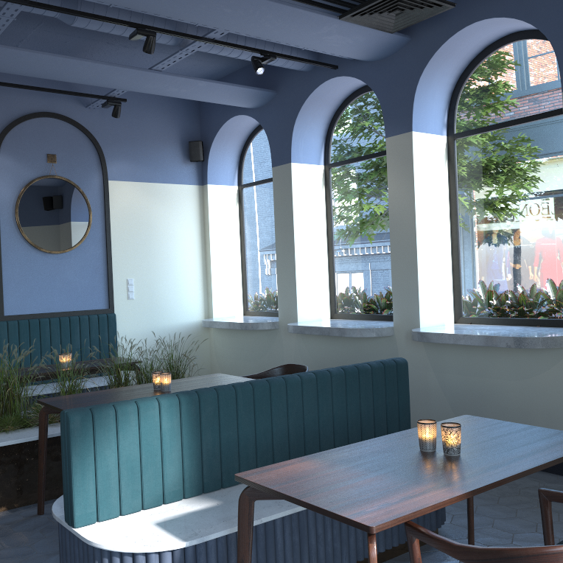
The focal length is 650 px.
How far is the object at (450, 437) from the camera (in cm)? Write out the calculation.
Edge pixels: (450, 422), (452, 456)
Physical size ≈ 13.8 cm
Apparent size = √((452 − 450)² + (456 − 422)²) = 34 px
Depth = focal length × physical size ÷ apparent size = 650 × 13.8 ÷ 34 = 263.8 cm
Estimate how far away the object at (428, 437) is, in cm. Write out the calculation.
Edge pixels: (426, 419), (426, 452)
Physical size ≈ 13.6 cm
Apparent size = 452 − 419 = 33 px
Depth = focal length × physical size ÷ apparent size = 650 × 13.6 ÷ 33 = 267.9 cm
